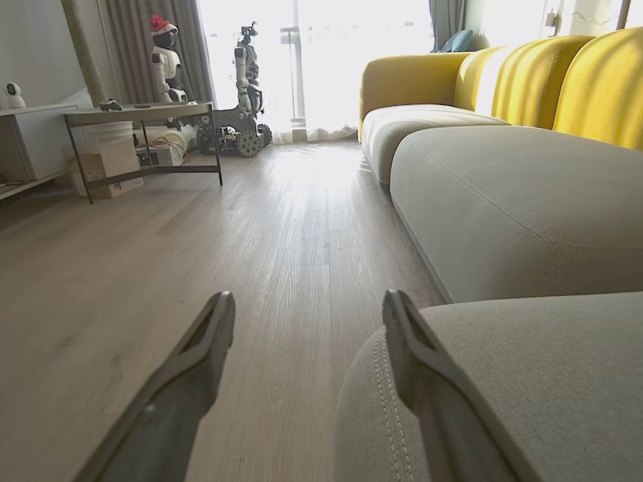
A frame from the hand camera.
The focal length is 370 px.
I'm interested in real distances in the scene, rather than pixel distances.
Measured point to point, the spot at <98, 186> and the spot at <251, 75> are 1.66 metres apart.
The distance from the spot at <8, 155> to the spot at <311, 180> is 1.61 metres.
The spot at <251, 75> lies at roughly 3.13 metres from the camera.
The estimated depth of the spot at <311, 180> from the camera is 2.32 metres.
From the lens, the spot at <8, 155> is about 1.81 metres away.
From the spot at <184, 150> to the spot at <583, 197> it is 3.04 metres.
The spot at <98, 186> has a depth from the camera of 2.06 metres.
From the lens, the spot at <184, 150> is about 3.12 metres away.
